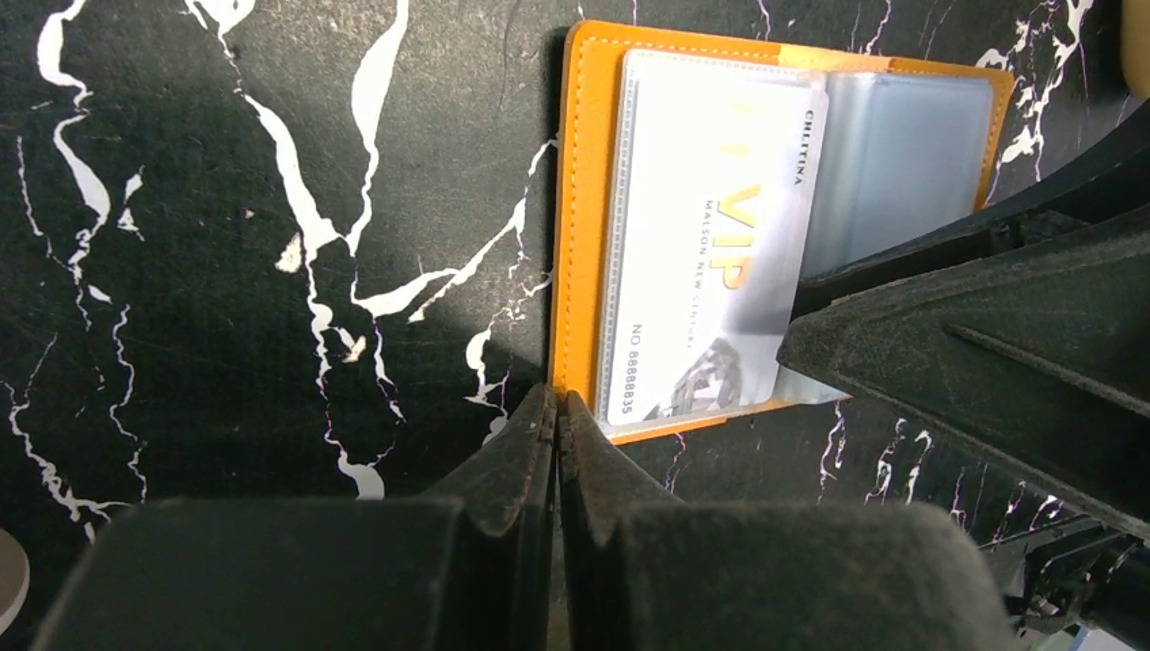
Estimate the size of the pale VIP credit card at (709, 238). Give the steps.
Actual span ≈ 9.1 cm
Edges: (692, 415), (727, 62)
Span in pixels = √((727 − 692)² + (415 − 62)²) = 355 px
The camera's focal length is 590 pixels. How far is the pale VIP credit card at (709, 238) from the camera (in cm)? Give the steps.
Distance = focal length × actual span / span in pixels = 590 × 9.1 / 355 = 15.1 cm
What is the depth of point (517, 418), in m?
0.12
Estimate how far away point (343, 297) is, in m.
0.12
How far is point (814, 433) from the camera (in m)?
0.21
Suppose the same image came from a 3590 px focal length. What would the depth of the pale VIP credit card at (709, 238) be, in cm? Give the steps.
Distance = focal length × actual span / span in pixels = 3590 × 9.1 / 355 = 92.0 cm
